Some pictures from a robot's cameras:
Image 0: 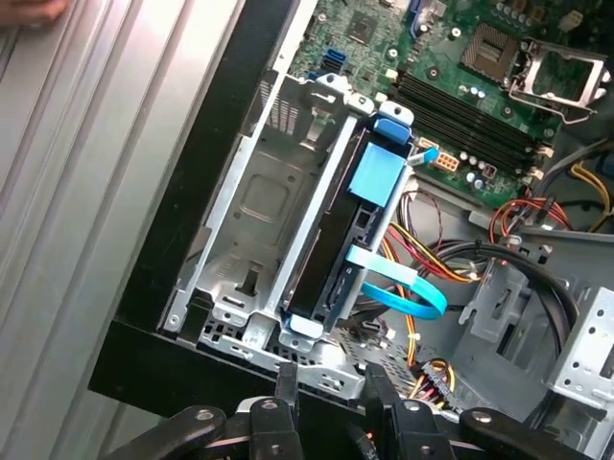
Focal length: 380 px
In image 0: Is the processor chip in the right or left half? right
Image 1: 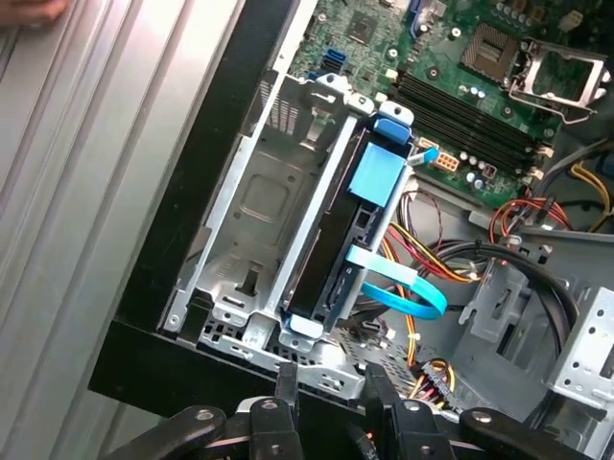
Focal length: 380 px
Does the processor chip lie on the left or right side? right
